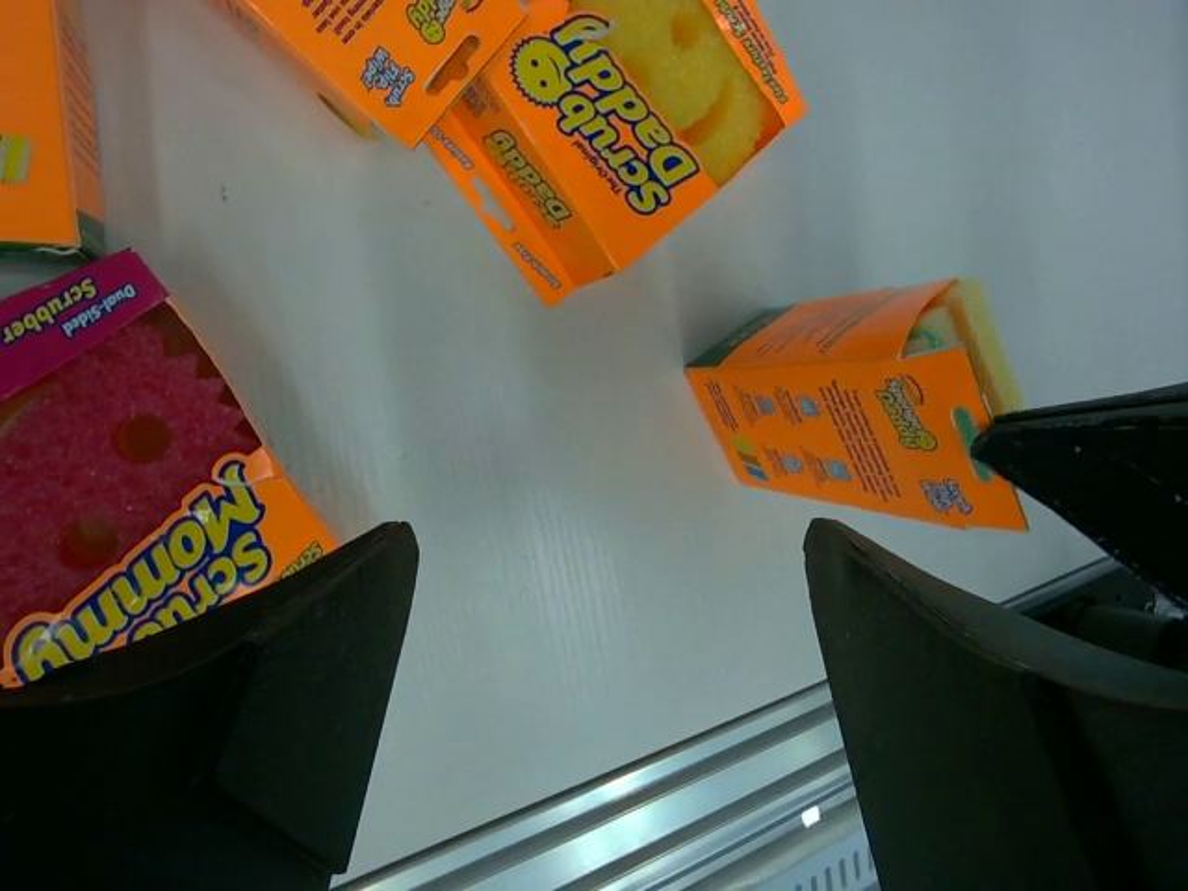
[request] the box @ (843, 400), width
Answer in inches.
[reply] 3.5 inches wide.
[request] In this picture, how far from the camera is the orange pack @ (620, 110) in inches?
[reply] It's roughly 11.5 inches from the lens.
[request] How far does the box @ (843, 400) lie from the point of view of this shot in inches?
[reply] 10.6 inches or so.
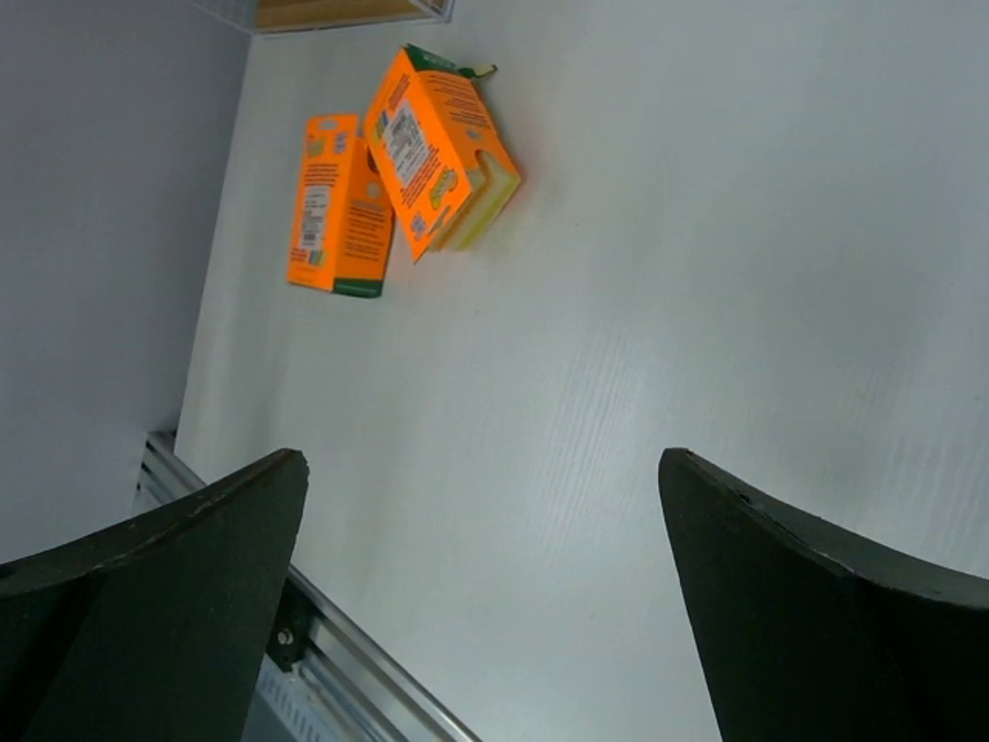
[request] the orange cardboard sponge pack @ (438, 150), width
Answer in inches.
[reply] 3.3 inches wide.
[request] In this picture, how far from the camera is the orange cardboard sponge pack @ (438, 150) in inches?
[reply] It's roughly 14.5 inches from the lens.
